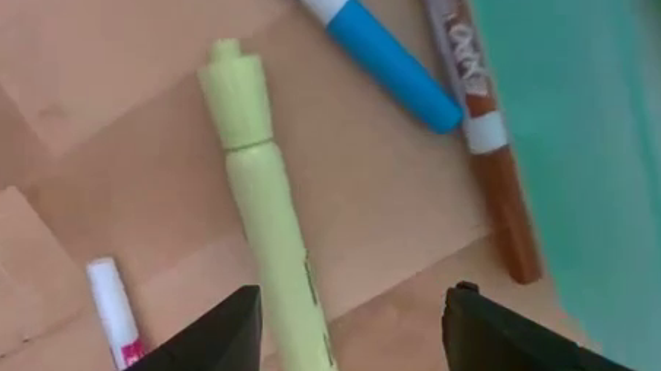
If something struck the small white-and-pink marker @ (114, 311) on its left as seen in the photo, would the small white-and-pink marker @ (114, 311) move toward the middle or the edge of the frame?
The middle.

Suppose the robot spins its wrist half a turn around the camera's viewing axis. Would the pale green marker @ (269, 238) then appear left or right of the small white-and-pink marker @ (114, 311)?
Left.

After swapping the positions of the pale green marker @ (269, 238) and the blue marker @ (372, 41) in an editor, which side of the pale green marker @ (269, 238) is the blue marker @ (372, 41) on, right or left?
Left.

